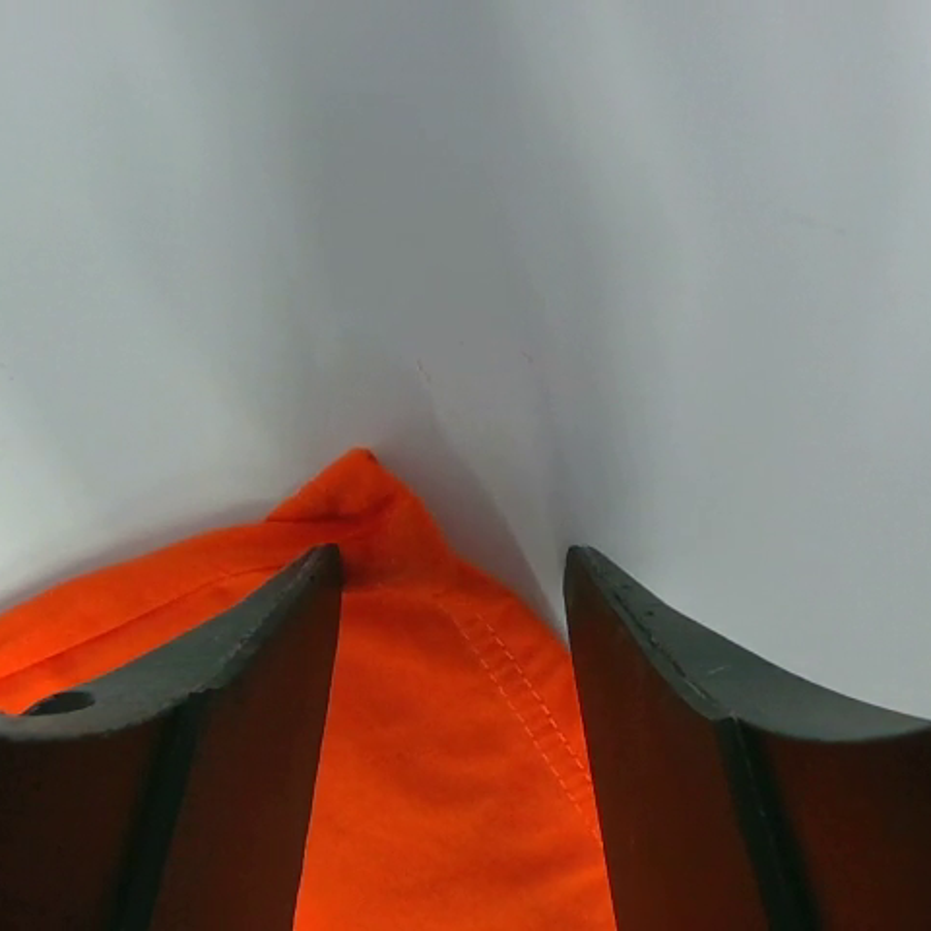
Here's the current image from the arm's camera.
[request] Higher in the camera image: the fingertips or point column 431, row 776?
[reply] The fingertips
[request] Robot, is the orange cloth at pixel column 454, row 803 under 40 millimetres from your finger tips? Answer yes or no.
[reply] No
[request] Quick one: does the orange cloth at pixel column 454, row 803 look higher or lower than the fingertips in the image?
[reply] Lower
